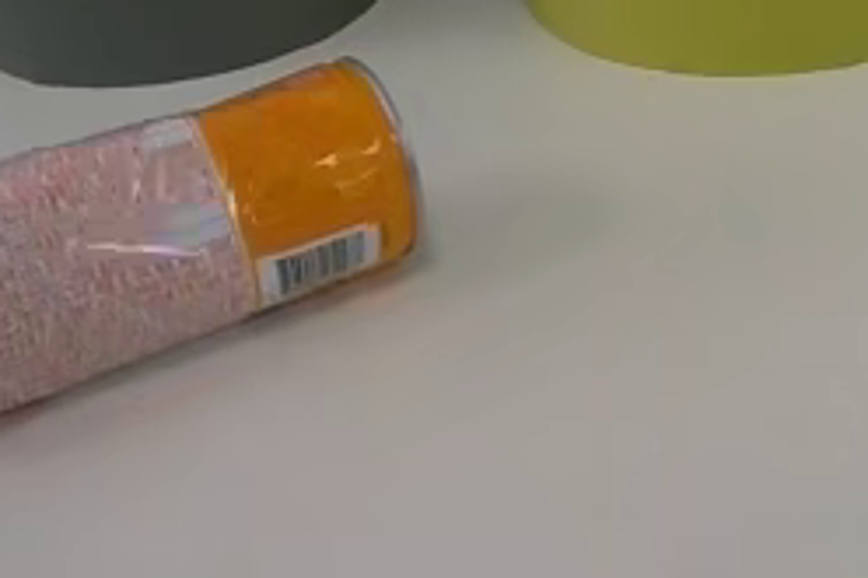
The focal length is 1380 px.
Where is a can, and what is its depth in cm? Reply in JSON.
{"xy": [47, 271], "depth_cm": 29.2}
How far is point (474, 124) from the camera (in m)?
0.418
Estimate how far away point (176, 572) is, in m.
0.272
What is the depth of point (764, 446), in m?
0.291
